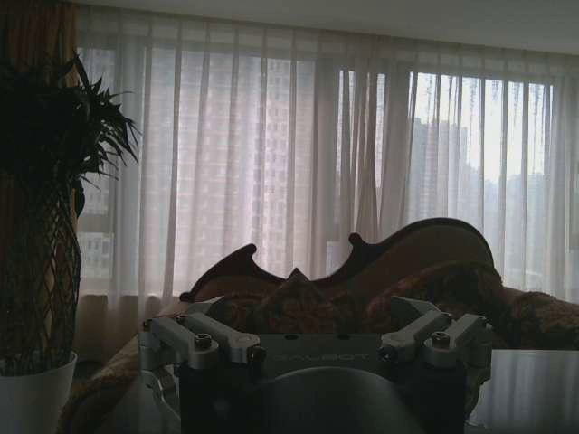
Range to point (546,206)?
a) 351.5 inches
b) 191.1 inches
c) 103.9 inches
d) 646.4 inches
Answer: c
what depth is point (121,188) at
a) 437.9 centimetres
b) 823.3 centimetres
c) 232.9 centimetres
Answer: c
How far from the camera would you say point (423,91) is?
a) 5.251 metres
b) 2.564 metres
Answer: b
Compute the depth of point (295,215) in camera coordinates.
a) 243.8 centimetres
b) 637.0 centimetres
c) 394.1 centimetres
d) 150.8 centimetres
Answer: a
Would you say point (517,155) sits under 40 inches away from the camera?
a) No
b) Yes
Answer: a
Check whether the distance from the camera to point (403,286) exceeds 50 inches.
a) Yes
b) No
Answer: a
